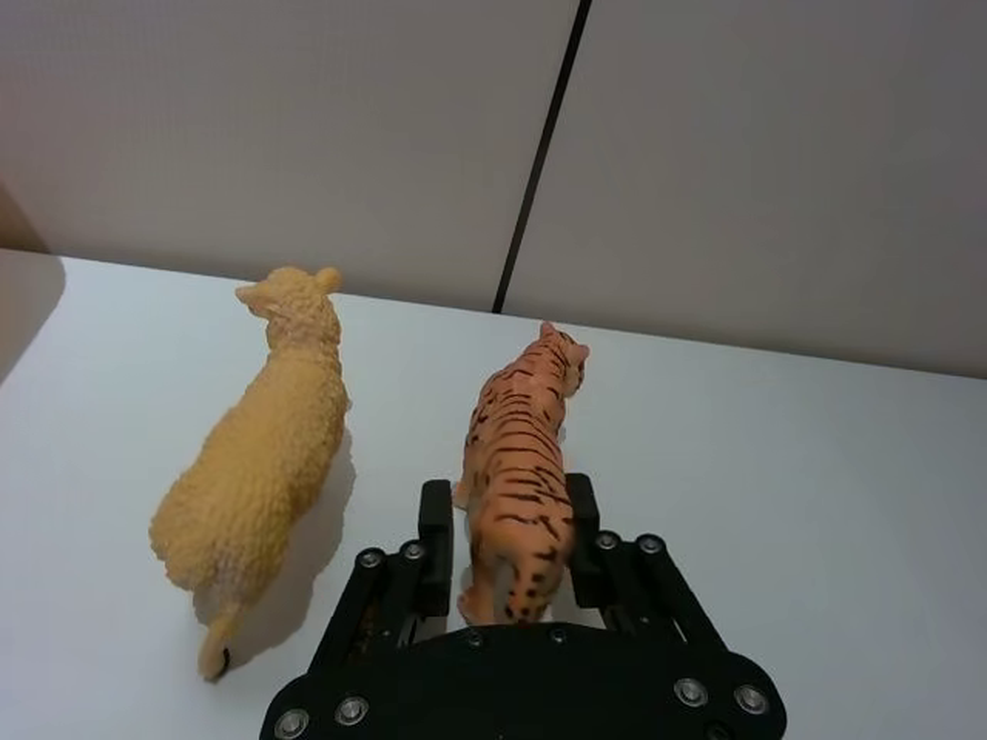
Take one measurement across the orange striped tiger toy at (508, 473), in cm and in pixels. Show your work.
Actual span: about 2.8 cm
Opposite edges: (464, 470), (565, 478)
Span in pixels = sqrt((565 - 464)^2 + (478 - 470)^2) = 101 px
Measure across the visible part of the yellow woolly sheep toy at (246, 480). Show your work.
Actual span: about 9.3 cm
Opposite edges: (197, 613), (325, 268)
Span in pixels = sqrt((325 - 197)^2 + (613 - 268)^2) = 368 px
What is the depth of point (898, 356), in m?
0.320
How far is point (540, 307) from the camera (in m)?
0.281
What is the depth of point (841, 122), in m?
0.232
